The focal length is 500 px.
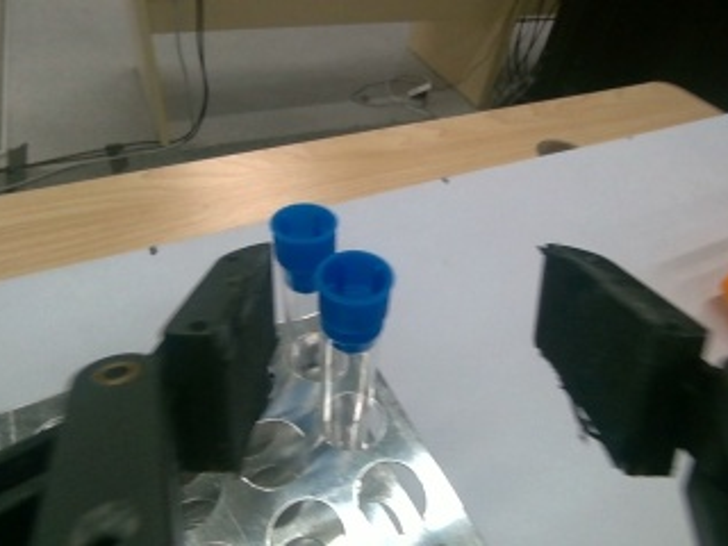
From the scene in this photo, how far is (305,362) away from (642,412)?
9.6 cm

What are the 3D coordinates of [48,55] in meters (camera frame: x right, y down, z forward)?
(-1.176, -0.811, 1.810)

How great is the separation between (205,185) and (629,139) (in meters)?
0.356

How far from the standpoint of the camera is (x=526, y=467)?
214 millimetres

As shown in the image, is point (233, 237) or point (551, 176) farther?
point (551, 176)

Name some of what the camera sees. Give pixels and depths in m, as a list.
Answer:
- metal rack (376, 503): 0.124 m

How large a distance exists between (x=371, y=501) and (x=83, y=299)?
191 millimetres

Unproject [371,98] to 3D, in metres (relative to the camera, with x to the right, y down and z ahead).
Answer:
(0.029, -0.651, 1.847)

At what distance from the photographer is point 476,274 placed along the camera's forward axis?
292 mm

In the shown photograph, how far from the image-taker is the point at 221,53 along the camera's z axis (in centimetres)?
197.4

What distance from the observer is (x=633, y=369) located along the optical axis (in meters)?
0.075

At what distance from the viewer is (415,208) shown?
328 mm

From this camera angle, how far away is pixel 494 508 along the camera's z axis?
0.200 metres

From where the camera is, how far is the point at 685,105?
1.779ft

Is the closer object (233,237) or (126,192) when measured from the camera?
(233,237)

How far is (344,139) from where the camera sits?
0.412m

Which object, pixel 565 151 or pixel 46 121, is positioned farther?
pixel 46 121

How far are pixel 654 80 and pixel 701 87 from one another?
4.83 inches
